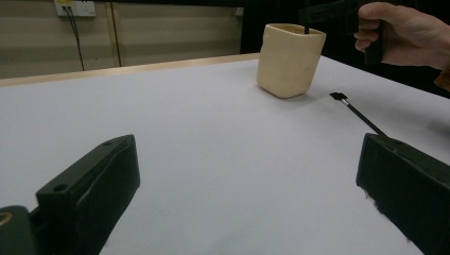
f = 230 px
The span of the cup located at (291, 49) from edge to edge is 9.8 cm.
